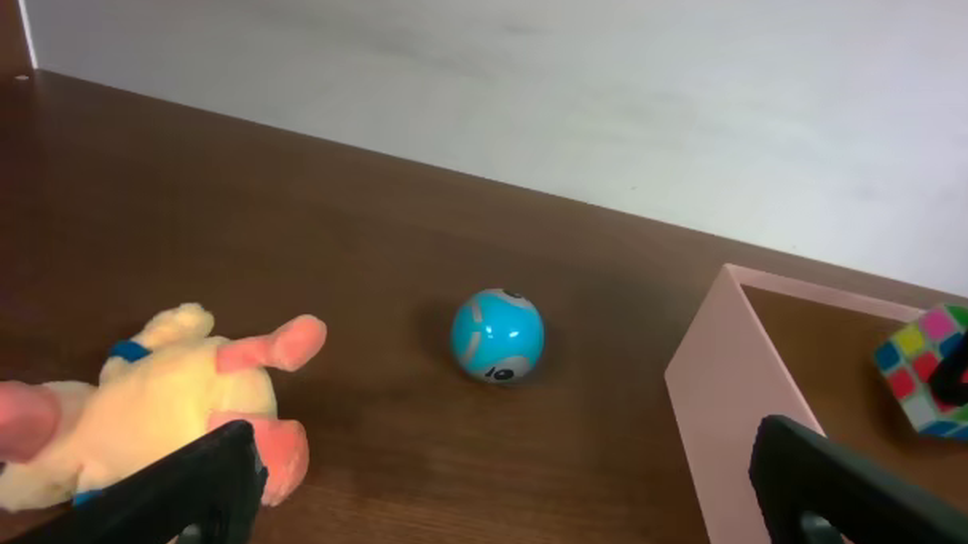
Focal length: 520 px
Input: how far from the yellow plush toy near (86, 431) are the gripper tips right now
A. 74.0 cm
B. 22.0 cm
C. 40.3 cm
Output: B
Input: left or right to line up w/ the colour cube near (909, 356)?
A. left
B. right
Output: B
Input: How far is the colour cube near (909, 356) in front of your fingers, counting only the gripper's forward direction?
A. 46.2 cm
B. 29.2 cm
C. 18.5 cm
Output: C
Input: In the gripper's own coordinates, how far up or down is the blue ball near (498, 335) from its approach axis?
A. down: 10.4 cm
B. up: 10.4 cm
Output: A
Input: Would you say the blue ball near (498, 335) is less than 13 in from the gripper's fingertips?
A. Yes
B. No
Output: A
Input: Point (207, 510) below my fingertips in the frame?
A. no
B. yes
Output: B
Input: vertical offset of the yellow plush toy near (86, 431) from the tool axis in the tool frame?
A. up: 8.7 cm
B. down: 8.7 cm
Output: B
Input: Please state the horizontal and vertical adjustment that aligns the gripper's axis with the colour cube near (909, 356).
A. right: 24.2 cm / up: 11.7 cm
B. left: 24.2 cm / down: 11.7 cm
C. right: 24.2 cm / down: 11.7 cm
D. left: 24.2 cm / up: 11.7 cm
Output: C
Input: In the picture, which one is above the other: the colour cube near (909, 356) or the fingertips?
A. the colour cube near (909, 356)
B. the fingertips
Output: A
